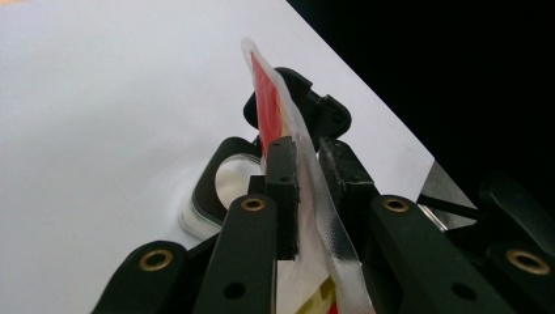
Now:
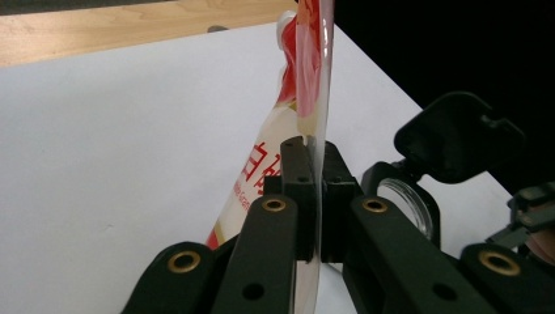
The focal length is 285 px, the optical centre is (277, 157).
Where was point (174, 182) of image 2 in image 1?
[22, 168]
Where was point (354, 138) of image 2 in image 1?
hidden
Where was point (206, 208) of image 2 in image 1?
[60, 192]
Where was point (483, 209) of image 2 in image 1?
[390, 165]
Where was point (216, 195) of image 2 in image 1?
[74, 178]
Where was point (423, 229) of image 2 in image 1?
hidden
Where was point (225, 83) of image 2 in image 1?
[97, 51]
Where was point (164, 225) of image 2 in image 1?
[5, 214]
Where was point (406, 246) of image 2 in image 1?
on the gripper
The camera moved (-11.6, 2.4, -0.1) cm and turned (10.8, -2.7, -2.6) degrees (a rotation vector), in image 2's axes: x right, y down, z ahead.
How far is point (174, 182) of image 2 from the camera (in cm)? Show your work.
Same point in image 1: (22, 168)
Lens distortion: small
Corrected for the turn = (22, 168) rotated by (-10.8, 2.7, 2.6) degrees = (39, 210)
Parallax in x = 39 − 174 = -135 px
Pixels from centre = 39 − 277 = -238 px
Depth = (focal length × move right − pixels from centre × move ahead) ÷ parallax = (285 × (-11.6) − (-238) × (-0.1)) ÷ (-135) = (-3306 − 23.8) ÷ (-135) = -3329.8 ÷ (-135) = 24.7 cm
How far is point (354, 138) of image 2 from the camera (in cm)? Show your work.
Same point in image 1: hidden, so can't triangulate
Depth ≈ 38.5 cm
